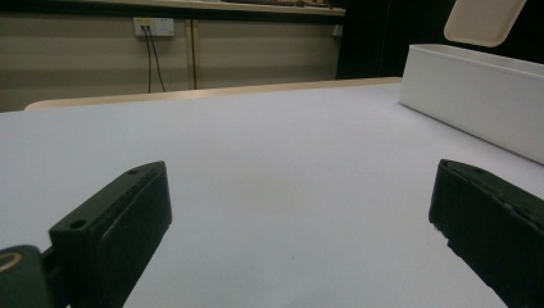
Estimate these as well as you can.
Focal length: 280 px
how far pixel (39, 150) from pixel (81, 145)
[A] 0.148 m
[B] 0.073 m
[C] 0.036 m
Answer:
[C]
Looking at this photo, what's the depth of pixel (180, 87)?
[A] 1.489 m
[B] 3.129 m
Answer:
[A]
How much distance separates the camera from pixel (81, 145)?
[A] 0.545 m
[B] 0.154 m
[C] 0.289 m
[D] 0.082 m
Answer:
[C]
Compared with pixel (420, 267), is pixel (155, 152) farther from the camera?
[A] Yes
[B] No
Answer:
[A]
